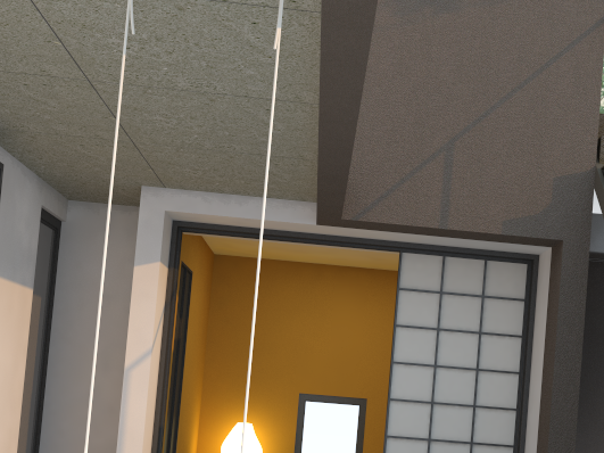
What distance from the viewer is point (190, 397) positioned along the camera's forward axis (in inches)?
345

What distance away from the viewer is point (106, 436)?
724 centimetres

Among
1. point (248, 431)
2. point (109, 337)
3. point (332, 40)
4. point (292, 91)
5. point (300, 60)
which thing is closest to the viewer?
point (332, 40)

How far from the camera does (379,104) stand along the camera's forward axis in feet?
21.2

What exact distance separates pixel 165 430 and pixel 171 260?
4.37 feet

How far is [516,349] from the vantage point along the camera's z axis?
22.9 feet

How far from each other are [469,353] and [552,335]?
0.80 meters

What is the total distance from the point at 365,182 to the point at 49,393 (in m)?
2.81

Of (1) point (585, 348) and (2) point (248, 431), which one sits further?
(2) point (248, 431)

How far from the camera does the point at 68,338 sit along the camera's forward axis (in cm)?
736

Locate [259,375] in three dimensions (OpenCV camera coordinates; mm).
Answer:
(-407, 1424, 9629)

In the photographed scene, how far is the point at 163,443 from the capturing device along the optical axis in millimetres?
7314

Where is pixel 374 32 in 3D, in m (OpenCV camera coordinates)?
(0.47, -1.22, 6.54)

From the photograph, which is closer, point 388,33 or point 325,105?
point 325,105

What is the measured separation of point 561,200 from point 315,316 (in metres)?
3.84

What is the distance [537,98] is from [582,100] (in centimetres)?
30

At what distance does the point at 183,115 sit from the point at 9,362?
92.6 inches

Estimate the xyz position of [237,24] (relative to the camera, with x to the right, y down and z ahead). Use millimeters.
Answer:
(-217, -688, 3611)

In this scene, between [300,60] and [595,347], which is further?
[595,347]

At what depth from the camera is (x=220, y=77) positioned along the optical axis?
13.9 ft

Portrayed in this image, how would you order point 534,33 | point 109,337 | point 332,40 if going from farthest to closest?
point 109,337 → point 534,33 → point 332,40

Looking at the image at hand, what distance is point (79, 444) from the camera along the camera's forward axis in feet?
23.7

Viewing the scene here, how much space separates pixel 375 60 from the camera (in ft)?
21.3
